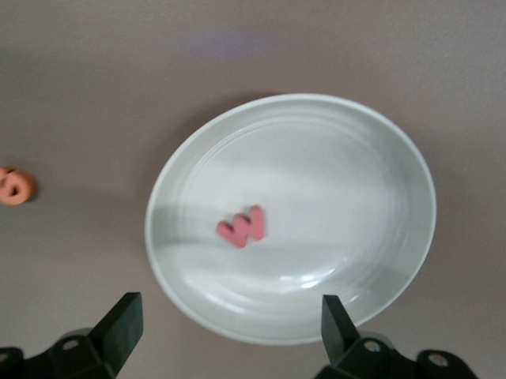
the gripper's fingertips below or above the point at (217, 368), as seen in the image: Above
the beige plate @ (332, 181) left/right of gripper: Right
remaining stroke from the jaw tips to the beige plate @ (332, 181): 60 millimetres
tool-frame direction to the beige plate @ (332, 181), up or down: Up
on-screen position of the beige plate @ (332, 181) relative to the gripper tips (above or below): Above
